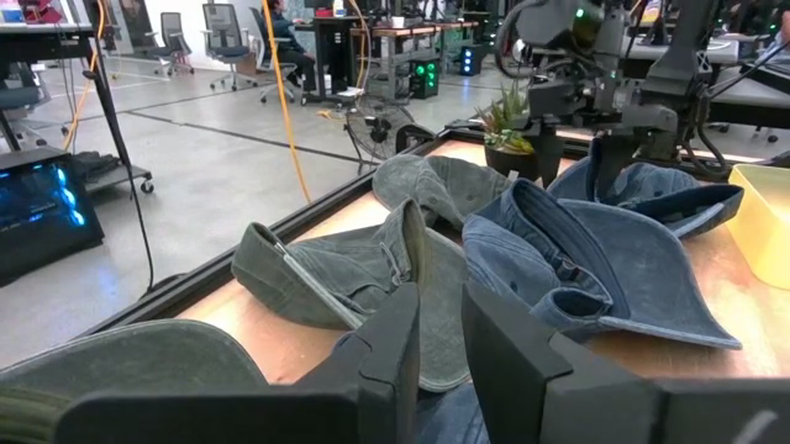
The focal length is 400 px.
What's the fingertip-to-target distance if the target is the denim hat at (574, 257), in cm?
32.1 cm

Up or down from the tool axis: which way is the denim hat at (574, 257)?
down

